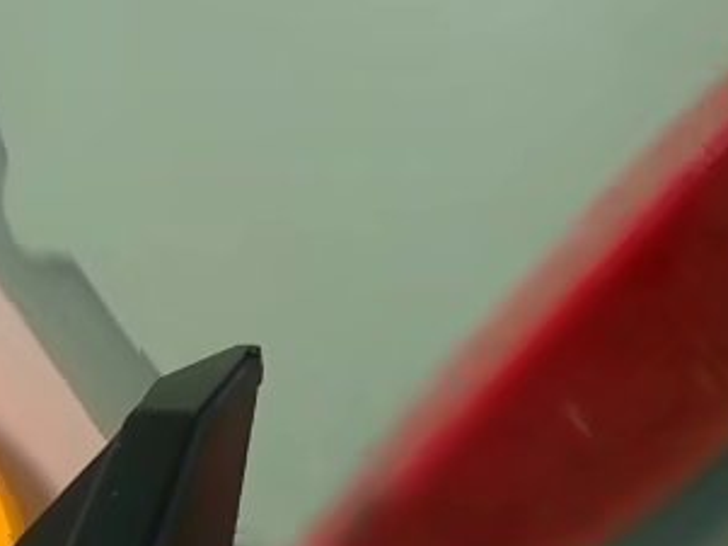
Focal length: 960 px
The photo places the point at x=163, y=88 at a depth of 265 millimeters.
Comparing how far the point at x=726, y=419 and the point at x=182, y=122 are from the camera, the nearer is the point at x=726, y=419.
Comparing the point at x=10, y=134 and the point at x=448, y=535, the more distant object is the point at x=10, y=134.
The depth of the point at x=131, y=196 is 264 millimeters.
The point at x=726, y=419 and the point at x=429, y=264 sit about 83 millimeters from each other.
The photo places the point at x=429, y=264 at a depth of 214 millimeters.
